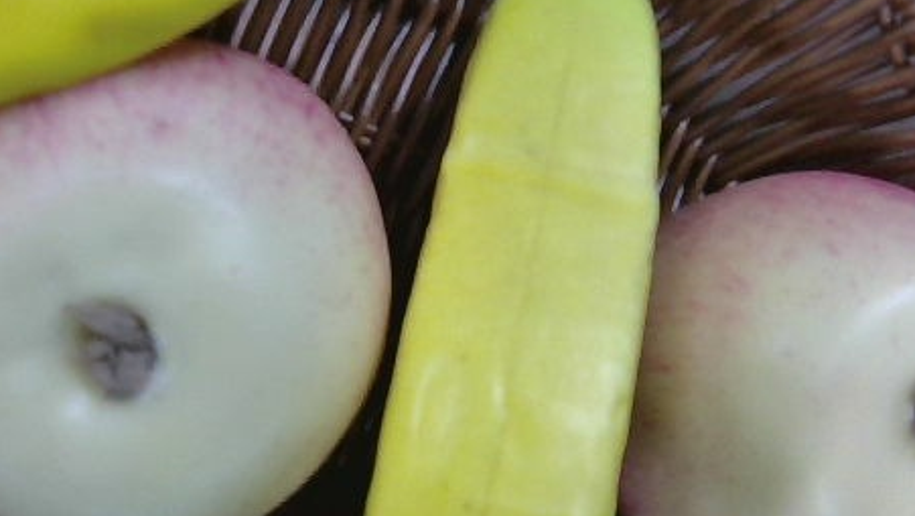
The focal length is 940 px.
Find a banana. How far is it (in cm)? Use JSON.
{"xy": [514, 413], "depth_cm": 11.9}
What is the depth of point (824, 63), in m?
0.181
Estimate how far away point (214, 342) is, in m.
0.123
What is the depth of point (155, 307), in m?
0.121
